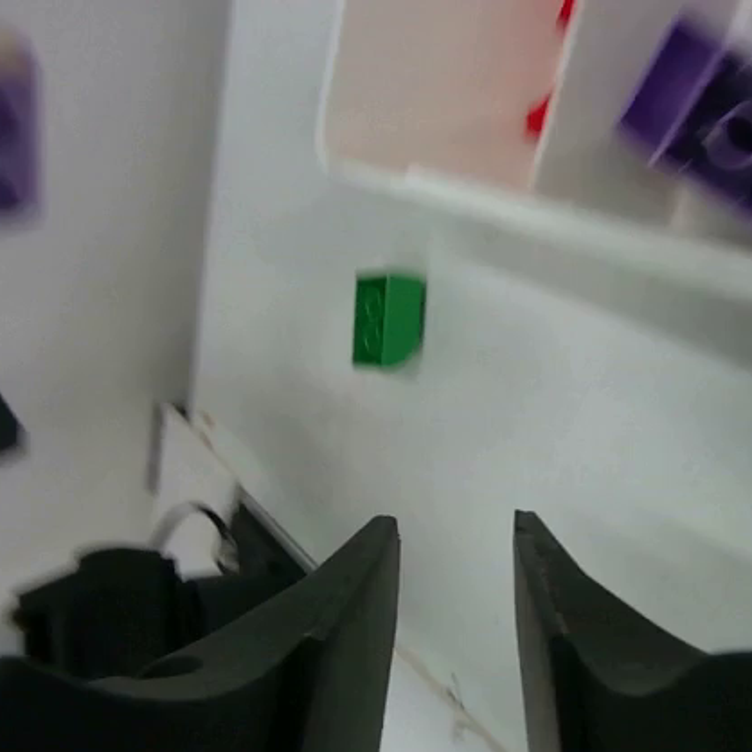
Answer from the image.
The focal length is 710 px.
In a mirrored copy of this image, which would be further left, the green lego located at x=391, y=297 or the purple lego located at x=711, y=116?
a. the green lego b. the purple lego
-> b
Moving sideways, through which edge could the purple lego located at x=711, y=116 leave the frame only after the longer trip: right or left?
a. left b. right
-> a
